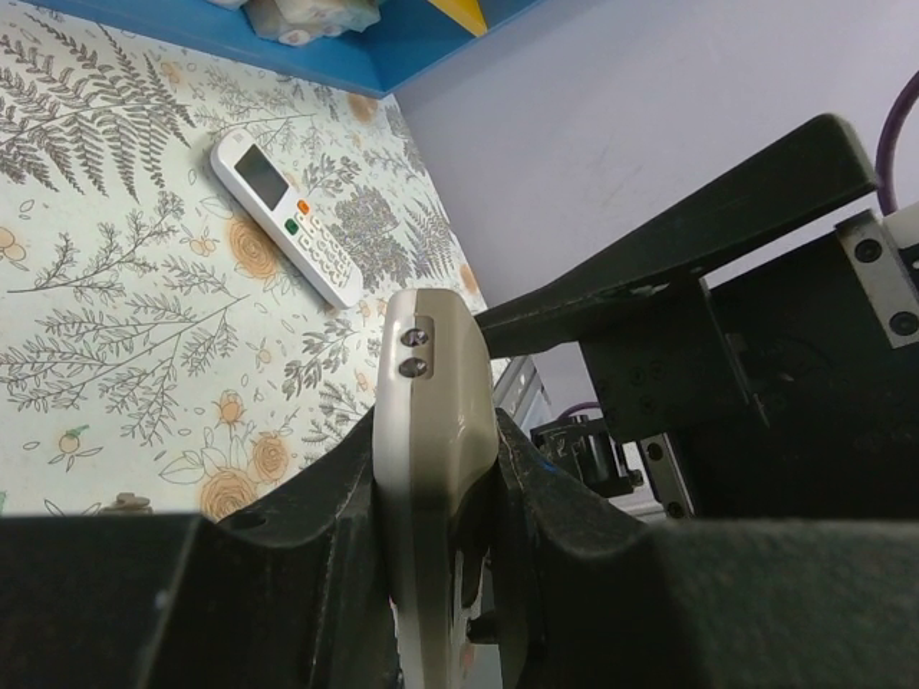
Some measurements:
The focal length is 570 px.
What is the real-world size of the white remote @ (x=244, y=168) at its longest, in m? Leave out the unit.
0.143

